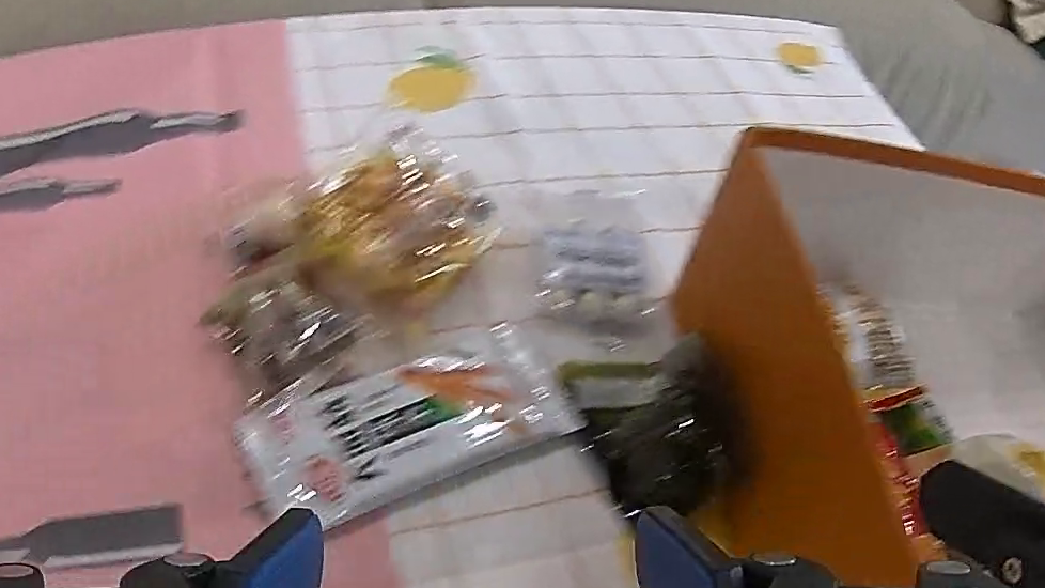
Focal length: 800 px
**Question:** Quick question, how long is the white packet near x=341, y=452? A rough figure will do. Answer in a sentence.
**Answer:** Judging from the image, the white packet near x=341, y=452 is about 5 inches long.

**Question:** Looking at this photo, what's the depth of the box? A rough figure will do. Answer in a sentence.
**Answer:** The box has a depth from the camera of 17 inches.

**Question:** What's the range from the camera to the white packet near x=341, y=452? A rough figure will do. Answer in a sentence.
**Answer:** Measured from the camera, the white packet near x=341, y=452 is 13 inches away.

